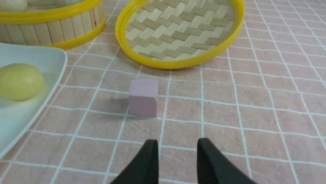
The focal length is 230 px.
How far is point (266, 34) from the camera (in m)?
0.480
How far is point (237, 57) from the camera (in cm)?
40.7
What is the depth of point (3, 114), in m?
0.272
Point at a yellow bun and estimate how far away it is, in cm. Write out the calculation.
Position in the image: (20, 81)
Edges: (22, 63), (22, 100)
Size in the image = 100 - 63 = 37 px
Physical size ≈ 4.5 cm
Distance = focal length · physical size / size in the image = 230 · 4.5 / 37 = 28.0 cm
